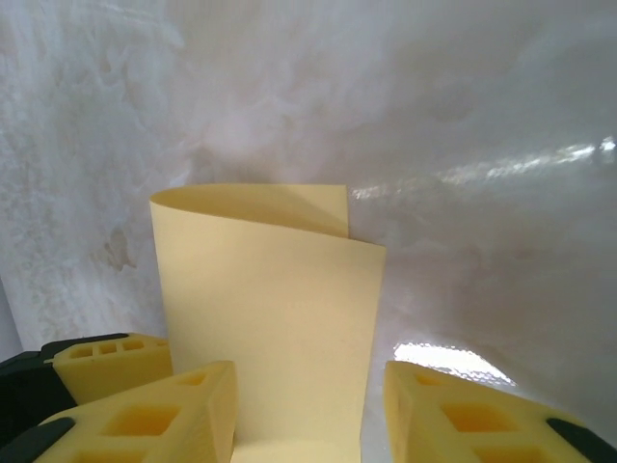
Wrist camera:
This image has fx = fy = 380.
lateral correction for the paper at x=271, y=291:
left
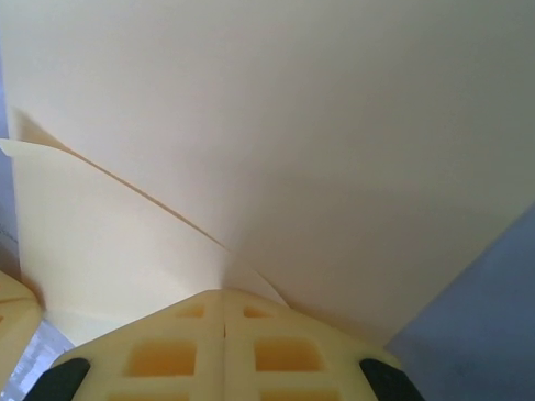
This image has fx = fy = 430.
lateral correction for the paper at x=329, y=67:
right
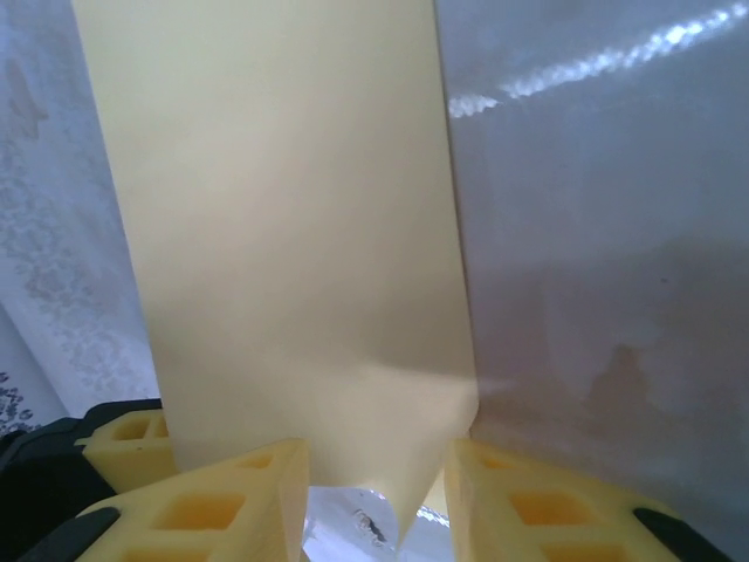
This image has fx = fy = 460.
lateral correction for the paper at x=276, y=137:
left
